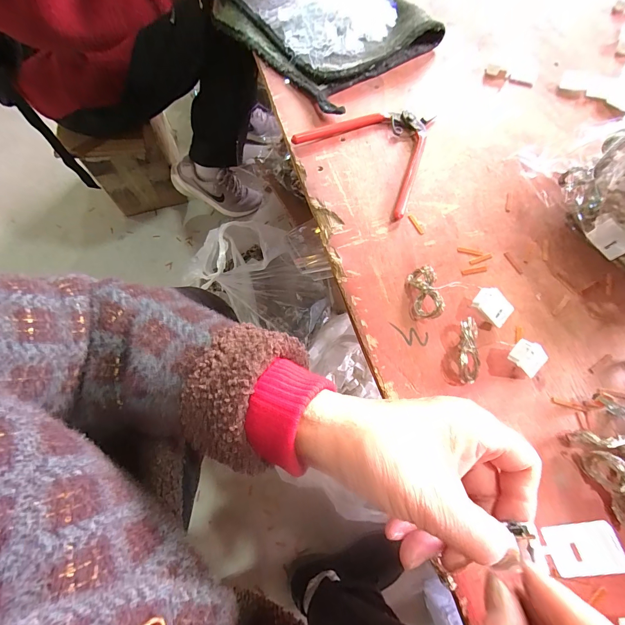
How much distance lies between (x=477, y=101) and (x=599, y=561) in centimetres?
41.8

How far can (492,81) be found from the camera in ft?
1.23

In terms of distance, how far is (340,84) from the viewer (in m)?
0.35

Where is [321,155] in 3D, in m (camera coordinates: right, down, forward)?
(0.009, -0.157, 0.319)

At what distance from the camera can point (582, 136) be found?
1.103 ft

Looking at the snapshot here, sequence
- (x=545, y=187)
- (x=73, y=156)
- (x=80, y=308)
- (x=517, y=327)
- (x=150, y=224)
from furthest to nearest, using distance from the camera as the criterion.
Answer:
(x=150, y=224) → (x=73, y=156) → (x=545, y=187) → (x=517, y=327) → (x=80, y=308)

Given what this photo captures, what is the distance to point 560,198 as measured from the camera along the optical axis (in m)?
0.29

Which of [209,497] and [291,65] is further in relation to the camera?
[209,497]

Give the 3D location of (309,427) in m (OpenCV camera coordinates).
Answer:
(-0.001, 0.058, 0.161)

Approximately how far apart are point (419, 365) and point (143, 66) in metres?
0.68

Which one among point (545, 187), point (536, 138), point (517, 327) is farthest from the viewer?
point (536, 138)

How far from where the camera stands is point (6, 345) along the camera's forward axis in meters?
0.18

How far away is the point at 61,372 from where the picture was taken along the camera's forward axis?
206 mm

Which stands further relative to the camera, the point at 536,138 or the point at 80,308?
the point at 536,138

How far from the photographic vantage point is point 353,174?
1.013 ft

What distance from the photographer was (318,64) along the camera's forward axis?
353 millimetres

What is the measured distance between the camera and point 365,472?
14.5 cm

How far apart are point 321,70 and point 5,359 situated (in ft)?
1.26

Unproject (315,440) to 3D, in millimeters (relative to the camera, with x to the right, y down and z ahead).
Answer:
(2, 64, 158)

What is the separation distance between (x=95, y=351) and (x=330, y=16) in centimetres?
45.3

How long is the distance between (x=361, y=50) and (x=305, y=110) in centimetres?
11.5

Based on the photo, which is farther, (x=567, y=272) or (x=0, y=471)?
(x=567, y=272)

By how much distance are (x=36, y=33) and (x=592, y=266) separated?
2.144 feet
